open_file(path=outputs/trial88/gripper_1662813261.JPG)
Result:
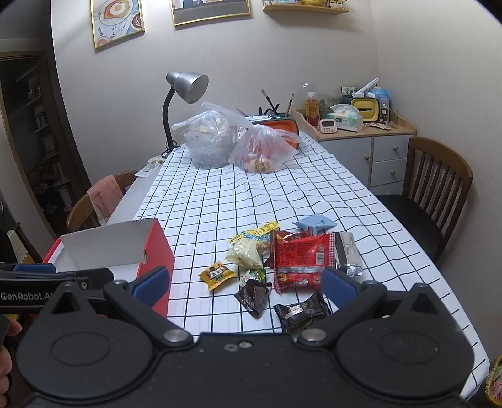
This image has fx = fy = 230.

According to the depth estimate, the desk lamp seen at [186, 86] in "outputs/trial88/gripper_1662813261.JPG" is 79 cm from the camera.
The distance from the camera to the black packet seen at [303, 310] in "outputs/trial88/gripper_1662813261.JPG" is 31 cm.
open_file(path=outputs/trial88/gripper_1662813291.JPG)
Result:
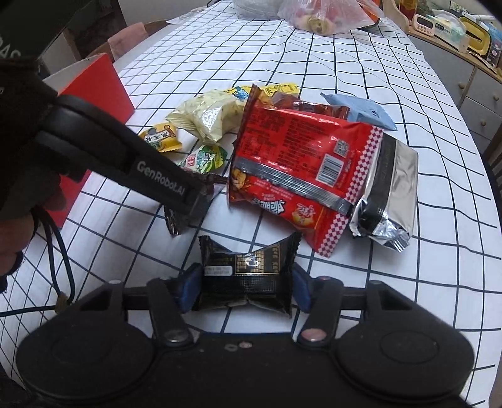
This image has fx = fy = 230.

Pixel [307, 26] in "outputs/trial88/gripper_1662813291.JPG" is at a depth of 39 cm.
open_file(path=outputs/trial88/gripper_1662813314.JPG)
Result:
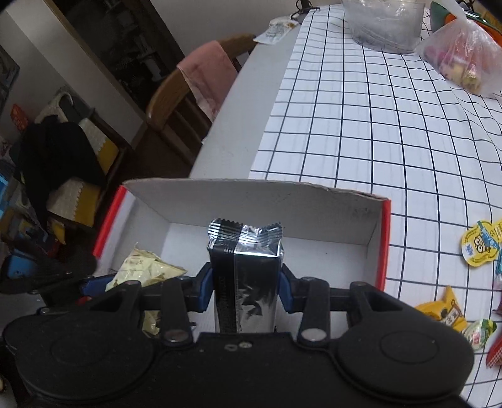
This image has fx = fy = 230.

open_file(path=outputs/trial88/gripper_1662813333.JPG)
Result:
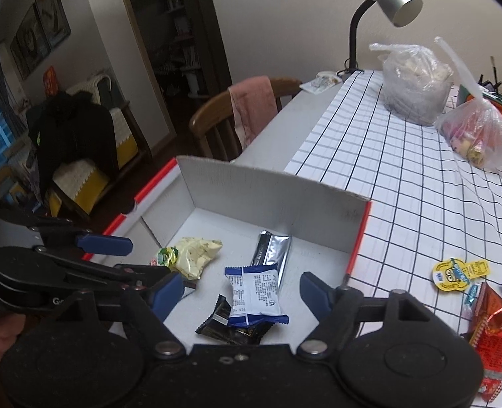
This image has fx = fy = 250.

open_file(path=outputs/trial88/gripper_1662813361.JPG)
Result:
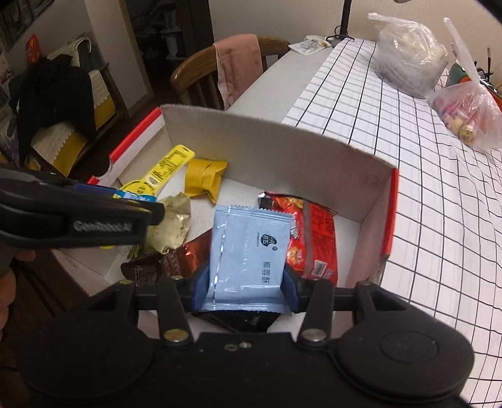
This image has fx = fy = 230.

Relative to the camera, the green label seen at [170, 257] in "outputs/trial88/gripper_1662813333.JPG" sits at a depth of 29 cm.
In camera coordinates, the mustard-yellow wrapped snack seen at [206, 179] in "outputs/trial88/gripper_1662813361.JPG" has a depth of 29 cm.
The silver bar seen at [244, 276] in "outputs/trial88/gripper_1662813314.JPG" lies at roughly 12 cm from the camera.
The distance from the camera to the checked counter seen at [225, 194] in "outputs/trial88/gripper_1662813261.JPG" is 68 cm.
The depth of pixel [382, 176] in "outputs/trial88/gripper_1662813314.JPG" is 26 cm.
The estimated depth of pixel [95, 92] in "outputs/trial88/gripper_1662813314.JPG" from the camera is 137 cm.
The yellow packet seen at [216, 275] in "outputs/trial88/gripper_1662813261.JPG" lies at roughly 40 cm from the camera.
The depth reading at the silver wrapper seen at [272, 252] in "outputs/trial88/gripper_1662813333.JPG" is 32 cm.
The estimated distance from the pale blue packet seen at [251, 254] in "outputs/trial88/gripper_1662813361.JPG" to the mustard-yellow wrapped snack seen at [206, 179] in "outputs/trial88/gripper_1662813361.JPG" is 17 cm.
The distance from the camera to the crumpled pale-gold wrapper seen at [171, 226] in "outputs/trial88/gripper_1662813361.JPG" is 23 cm.
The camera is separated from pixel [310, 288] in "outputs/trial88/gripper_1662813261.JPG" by 37 cm.
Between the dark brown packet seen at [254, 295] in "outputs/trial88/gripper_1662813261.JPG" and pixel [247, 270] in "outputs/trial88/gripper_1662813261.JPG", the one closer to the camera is the dark brown packet seen at [254, 295] in "outputs/trial88/gripper_1662813261.JPG".
